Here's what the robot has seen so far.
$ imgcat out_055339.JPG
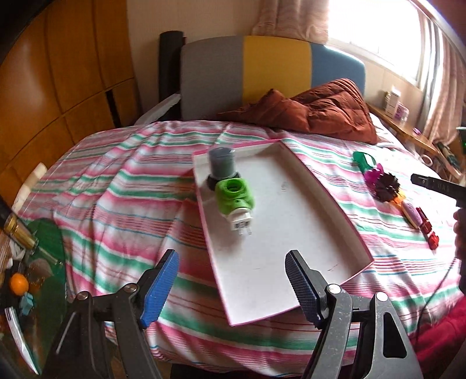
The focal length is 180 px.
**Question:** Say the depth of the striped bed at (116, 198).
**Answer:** Roughly 301 millimetres.

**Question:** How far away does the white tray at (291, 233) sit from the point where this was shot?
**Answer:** Roughly 233 millimetres.

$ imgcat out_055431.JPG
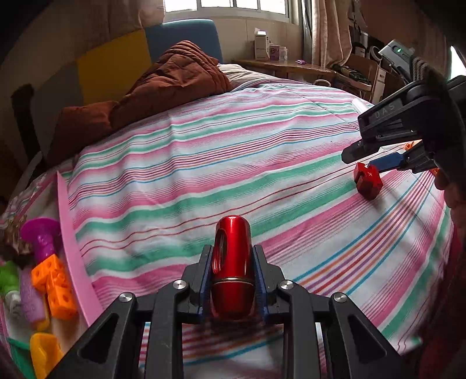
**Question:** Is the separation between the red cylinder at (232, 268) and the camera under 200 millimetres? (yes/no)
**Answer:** Yes.

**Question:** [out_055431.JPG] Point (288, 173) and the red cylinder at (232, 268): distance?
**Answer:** Roughly 129 millimetres.

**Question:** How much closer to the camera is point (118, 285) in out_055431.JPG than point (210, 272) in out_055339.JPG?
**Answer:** 98 millimetres.

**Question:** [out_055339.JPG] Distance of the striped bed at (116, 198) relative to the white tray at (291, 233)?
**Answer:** Roughly 319 millimetres.

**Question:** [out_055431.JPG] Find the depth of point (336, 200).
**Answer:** Roughly 154 millimetres.

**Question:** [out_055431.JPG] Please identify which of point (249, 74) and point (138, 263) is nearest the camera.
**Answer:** Point (138, 263).

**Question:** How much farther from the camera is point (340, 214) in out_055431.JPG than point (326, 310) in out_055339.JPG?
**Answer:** 82 millimetres.

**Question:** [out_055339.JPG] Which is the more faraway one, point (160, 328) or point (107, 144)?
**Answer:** Point (107, 144).

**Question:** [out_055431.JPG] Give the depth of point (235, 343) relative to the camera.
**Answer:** Roughly 82 millimetres.

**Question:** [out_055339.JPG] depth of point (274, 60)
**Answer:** Roughly 709 millimetres.

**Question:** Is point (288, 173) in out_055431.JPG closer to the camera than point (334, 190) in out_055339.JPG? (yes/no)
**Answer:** Yes.

